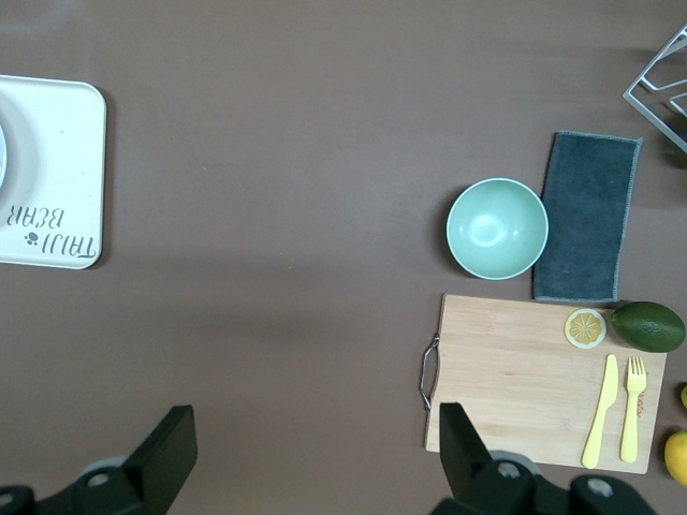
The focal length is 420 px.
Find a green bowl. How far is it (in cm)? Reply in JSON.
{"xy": [497, 227], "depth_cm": 57.9}
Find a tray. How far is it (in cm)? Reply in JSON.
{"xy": [50, 118], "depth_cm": 58.5}
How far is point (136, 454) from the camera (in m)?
0.115
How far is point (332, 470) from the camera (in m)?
0.625
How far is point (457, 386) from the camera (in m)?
0.597
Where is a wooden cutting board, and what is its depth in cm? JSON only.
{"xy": [526, 386], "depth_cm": 59.7}
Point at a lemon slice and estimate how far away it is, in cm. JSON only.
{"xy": [585, 324], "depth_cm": 58.6}
